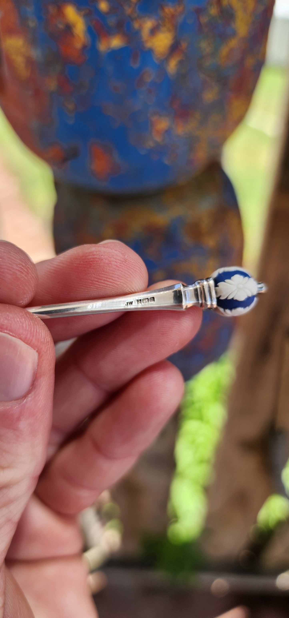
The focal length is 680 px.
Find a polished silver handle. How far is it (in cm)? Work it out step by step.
Location: (171, 298)
Opposite edges: (32, 313), (264, 287)
Span in the image = √((264 - 32)² + (313 - 287)²) = 233 px
True span ≈ 4.9 cm
Depth = focal length · true span / span in the image = 680 · 4.9 / 233 = 14.3 cm
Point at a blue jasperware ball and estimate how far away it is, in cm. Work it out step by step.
Location: (234, 290)
Opposite edges: (228, 267), (241, 314)
Span in the image = √((241 - 228)² + (314 - 267)²) = 49 px
True span ≈ 1.0 cm
Depth = focal length · true span / span in the image = 680 · 1.0 / 49 = 13.9 cm
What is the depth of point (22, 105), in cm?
15.0
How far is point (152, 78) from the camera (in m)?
0.140
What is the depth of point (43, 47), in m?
0.137
